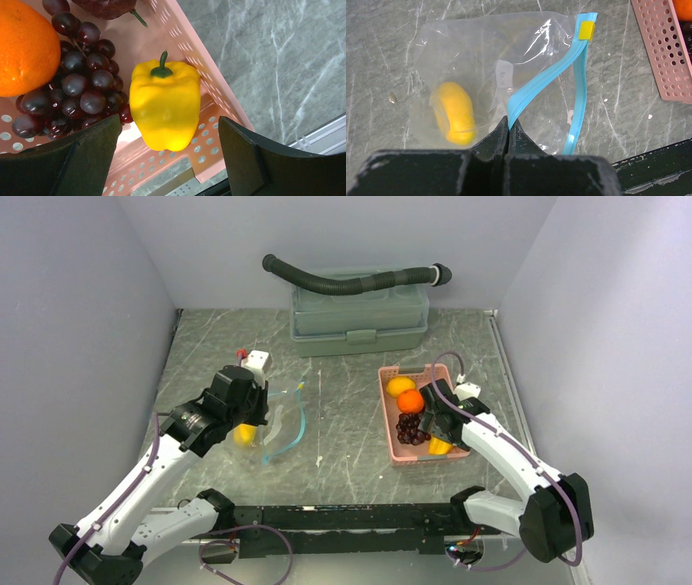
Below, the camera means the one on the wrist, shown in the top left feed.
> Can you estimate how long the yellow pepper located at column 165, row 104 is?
~3.7 inches
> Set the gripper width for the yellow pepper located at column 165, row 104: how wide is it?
~2.5 inches
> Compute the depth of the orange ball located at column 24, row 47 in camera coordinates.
~4.7 inches
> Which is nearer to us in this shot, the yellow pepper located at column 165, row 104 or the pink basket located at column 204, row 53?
the pink basket
